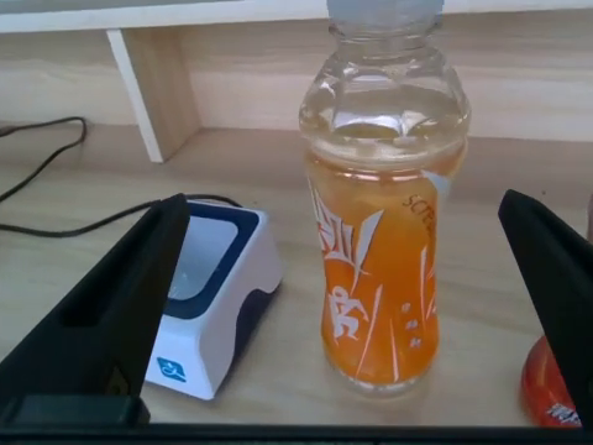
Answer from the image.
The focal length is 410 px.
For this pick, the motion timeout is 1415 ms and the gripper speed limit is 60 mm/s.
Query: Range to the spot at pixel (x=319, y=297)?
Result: 0.273 m
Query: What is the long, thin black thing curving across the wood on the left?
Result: A cable
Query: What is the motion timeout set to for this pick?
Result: 1415 ms
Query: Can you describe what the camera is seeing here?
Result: Two black gripper fingers frame a pale wooden surface with a shelf behind it. A bottle of orange drink stands near the middle, with a small white and dark blue device to its left and part of a shiny red object at the right edge. A black cable runs across the surface on the left.
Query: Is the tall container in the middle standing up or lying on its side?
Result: Standing upright
